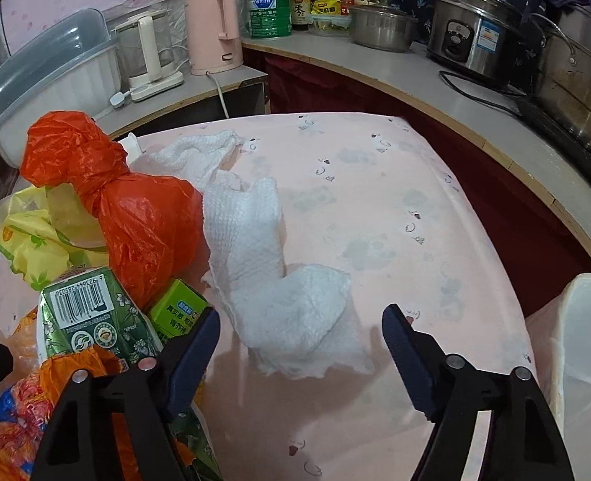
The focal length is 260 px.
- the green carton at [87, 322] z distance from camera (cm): 8.8
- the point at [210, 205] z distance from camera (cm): 15.7
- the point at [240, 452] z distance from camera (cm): 10.4
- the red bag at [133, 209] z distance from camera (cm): 12.5
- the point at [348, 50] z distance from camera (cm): 46.1
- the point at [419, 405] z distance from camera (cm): 6.5
